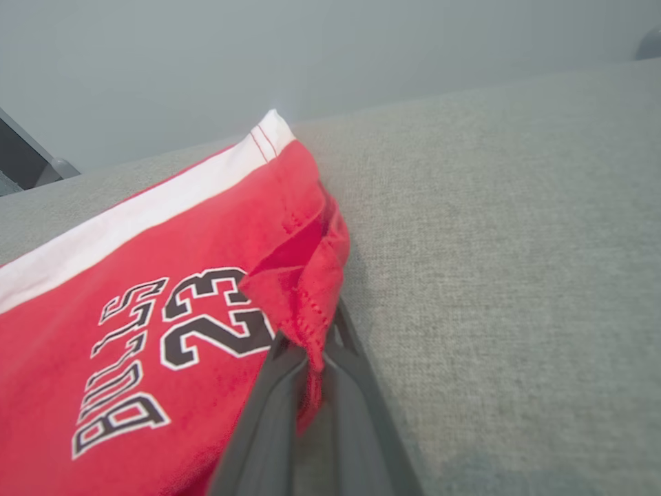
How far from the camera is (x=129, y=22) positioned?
0.39 meters

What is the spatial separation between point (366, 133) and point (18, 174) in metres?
1.17

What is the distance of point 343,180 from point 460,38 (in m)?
0.32

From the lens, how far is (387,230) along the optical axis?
15.2 cm

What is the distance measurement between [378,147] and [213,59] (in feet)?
1.13

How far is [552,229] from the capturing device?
132 mm

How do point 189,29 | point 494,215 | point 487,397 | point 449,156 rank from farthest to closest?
1. point 189,29
2. point 449,156
3. point 494,215
4. point 487,397

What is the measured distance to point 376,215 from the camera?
160 mm

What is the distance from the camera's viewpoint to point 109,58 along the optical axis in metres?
0.43

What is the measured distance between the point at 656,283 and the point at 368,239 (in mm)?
97

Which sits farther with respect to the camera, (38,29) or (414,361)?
(38,29)

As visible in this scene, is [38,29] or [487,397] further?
[38,29]

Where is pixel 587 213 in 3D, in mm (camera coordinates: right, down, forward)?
(98, -13, 133)

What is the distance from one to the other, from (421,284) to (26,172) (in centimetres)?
126.1

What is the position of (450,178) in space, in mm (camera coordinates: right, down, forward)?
(57, -33, 165)

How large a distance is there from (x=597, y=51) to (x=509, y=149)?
0.35 metres

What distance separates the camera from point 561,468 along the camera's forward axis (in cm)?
8.6

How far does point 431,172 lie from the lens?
0.562ft

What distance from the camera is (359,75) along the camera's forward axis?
16.90 inches

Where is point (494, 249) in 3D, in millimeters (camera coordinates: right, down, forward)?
(62, 0, 133)

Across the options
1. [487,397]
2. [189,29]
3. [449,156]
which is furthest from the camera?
[189,29]

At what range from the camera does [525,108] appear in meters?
0.18

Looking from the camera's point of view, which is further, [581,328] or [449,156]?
[449,156]
